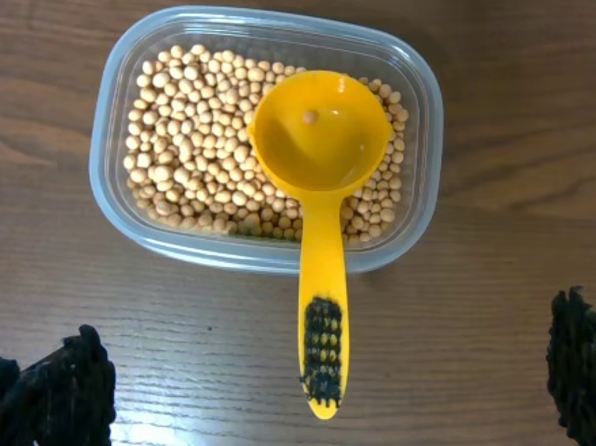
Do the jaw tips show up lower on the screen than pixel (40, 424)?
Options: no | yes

no

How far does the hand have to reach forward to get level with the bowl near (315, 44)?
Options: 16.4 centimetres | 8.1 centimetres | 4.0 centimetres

16.4 centimetres

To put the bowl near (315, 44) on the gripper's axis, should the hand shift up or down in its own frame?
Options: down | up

up

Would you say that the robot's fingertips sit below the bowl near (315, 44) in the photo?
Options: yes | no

yes

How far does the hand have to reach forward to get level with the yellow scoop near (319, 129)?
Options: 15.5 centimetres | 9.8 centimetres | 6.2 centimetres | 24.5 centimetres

15.5 centimetres

